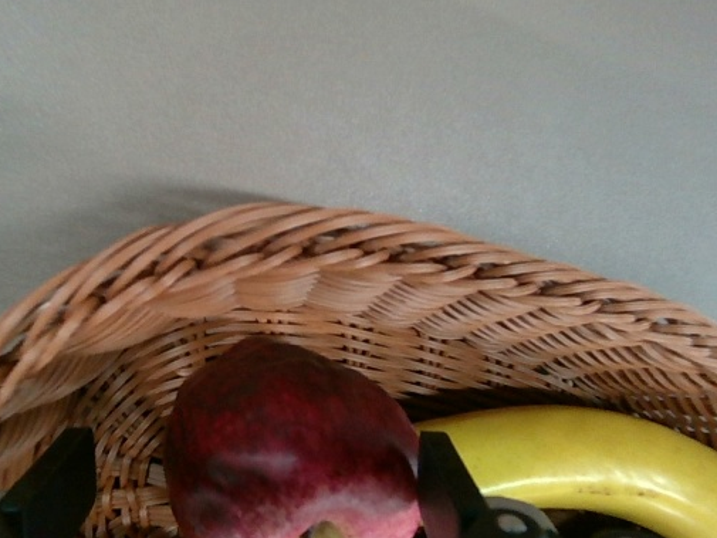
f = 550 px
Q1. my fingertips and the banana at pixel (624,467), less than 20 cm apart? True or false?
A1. true

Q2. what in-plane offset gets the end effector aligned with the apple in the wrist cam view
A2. right 1.0 cm and up 1.4 cm

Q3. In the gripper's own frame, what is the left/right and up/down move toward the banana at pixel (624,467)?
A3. right 13.5 cm and down 2.1 cm

